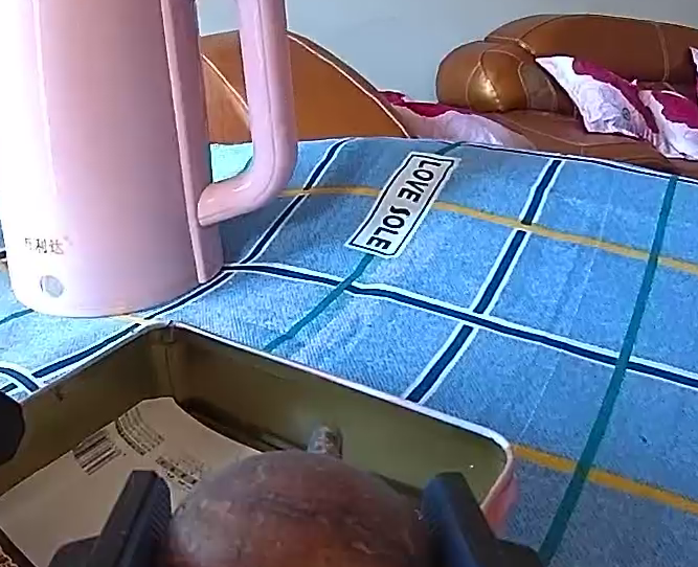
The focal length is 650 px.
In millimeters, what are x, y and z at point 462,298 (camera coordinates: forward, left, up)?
(336, -60, -8)

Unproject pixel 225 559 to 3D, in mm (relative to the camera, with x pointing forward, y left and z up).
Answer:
(88, 18, -41)

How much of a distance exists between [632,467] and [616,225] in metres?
0.170

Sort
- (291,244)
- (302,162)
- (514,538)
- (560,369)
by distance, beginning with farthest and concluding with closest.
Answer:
(302,162) → (291,244) → (560,369) → (514,538)

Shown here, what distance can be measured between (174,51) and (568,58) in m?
2.237

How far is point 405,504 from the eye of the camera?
0.330 feet

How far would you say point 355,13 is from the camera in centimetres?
232.7

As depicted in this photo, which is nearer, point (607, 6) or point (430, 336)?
point (430, 336)

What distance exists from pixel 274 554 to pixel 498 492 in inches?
3.61

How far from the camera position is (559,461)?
0.234 metres

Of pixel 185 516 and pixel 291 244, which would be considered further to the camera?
pixel 291 244

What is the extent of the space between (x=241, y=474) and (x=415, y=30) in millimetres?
2589

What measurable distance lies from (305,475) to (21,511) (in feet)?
0.518

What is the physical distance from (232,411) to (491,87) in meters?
2.265

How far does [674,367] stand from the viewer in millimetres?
277

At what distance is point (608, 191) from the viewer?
1.225 feet

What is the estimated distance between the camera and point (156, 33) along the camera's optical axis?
1.021 ft

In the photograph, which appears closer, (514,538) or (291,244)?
(514,538)

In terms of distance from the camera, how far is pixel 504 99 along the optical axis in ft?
7.452

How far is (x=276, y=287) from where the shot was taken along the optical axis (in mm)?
368

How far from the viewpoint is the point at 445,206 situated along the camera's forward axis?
15.36 inches

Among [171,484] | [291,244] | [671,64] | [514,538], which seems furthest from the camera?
[671,64]

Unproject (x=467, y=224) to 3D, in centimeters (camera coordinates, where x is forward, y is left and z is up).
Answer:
(37.6, -7.0, 3.5)
